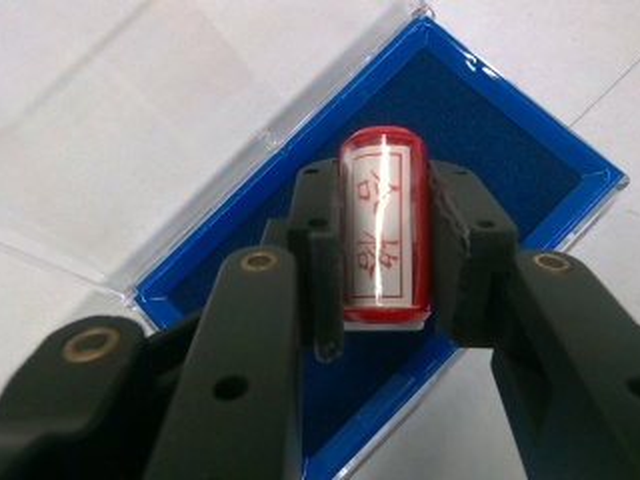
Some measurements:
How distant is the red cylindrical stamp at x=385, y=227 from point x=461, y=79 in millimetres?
~68 mm
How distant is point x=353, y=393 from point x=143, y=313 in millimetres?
~69 mm
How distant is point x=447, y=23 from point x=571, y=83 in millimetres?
~50 mm
